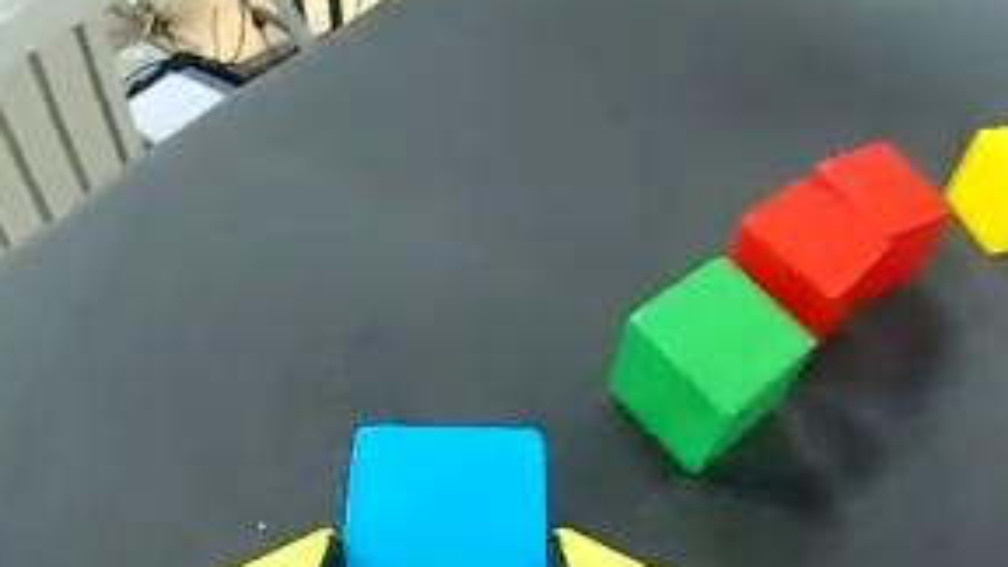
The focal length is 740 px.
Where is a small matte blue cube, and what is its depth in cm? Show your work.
Pixel: (442, 498)
Endpoints: (344, 537), (547, 537)
Size in pixels = 547 - 344 = 203 px
Actual size ≈ 3.0 cm
Distance = focal length × actual size / size in pixels = 740 × 3.0 / 203 = 10.9 cm
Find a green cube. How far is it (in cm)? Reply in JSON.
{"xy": [708, 358], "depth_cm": 14.4}
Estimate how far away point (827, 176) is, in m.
0.18
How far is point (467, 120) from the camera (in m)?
0.24
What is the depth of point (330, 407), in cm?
17.1
